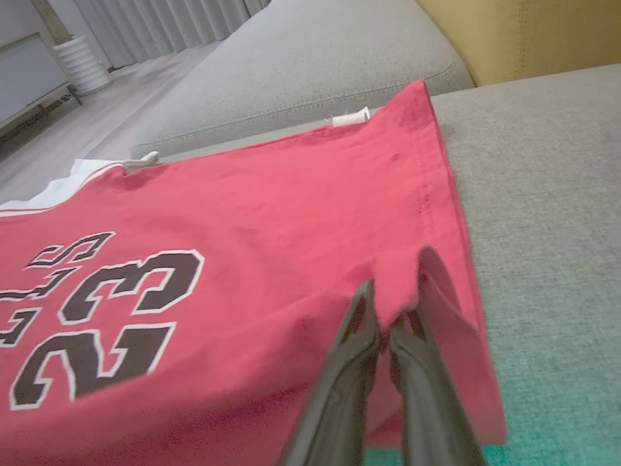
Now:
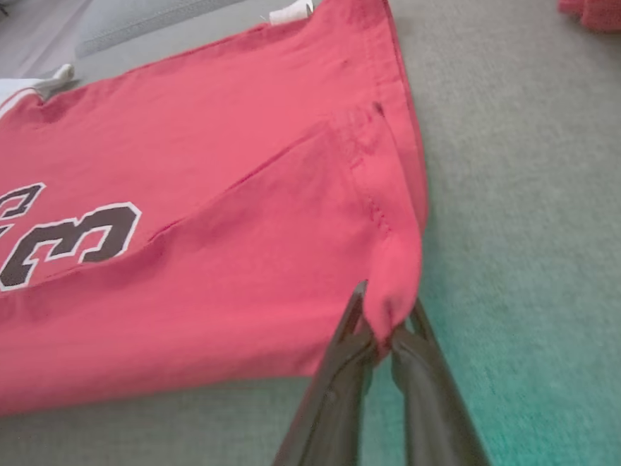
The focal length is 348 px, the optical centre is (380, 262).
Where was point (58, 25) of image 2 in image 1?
[124, 116]
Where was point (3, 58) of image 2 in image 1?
[68, 140]
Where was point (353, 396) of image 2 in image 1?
on the gripper
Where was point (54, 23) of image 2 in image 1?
[121, 114]
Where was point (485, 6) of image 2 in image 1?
[571, 157]
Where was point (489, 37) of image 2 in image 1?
[586, 197]
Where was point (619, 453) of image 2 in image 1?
out of view
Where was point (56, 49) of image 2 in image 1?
[118, 136]
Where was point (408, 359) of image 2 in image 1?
on the gripper
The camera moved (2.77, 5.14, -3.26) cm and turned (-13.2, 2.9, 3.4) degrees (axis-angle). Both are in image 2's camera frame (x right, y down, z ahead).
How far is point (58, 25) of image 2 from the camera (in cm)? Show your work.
Match in image 1: (124, 116)
Lens distortion: too large to triangulate
Estimated depth ≈ 167.7 cm
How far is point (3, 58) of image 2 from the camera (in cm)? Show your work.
Match in image 1: (68, 140)
Lens distortion: too large to triangulate
Estimated depth ≈ 162.7 cm
